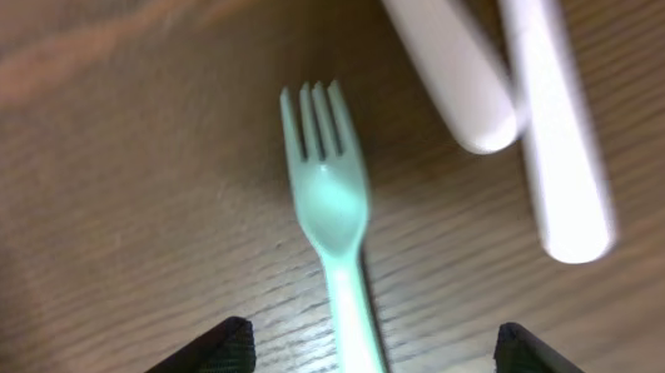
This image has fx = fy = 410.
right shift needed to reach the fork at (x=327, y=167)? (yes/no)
No.

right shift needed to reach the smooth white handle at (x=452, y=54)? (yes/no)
Yes.

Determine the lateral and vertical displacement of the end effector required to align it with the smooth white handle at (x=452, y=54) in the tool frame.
3 centimeters to the right, 6 centimeters up.

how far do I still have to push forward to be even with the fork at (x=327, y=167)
6 centimeters.

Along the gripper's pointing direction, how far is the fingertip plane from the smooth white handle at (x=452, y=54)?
7 centimeters.

